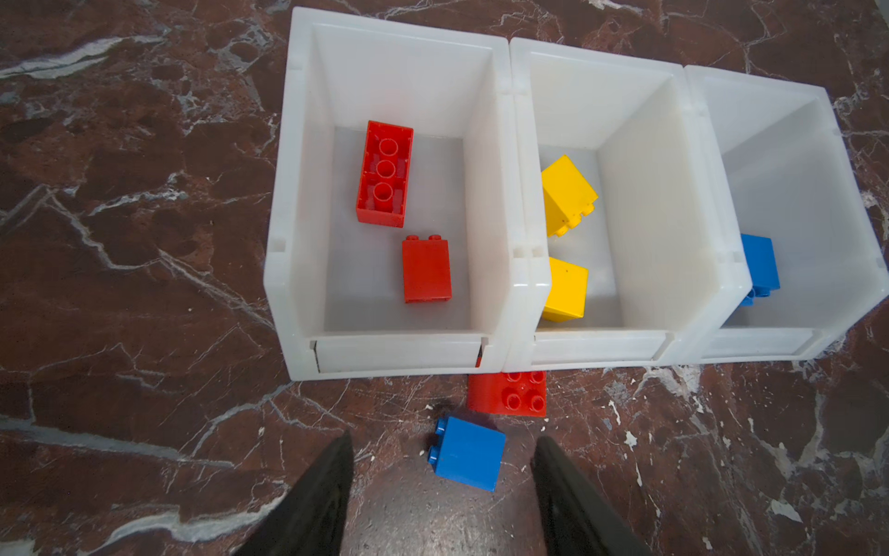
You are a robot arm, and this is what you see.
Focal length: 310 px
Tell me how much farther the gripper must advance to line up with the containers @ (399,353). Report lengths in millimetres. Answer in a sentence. The gripper's remaining advance to be level with the containers @ (399,353) is 76mm.
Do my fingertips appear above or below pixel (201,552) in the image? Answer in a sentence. In the image, the fingertips are above pixel (201,552).
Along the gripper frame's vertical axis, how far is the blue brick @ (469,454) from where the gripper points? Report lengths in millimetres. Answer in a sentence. In the end effector's frame, the vertical correction needed to align with the blue brick @ (469,454) is 89mm down.
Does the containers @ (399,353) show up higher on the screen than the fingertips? Yes.
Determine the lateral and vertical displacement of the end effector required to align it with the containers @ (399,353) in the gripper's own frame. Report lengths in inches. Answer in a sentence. To center the containers @ (399,353) on the tool axis, the gripper moves 0.9in left and 1.0in down.
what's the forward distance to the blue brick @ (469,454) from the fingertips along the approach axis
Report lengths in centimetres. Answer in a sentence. In the gripper's forward direction, the gap from the tips to the blue brick @ (469,454) measures 6.4cm.
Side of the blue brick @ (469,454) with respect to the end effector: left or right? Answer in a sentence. Horizontally, the blue brick @ (469,454) is offset from the gripper to the right.
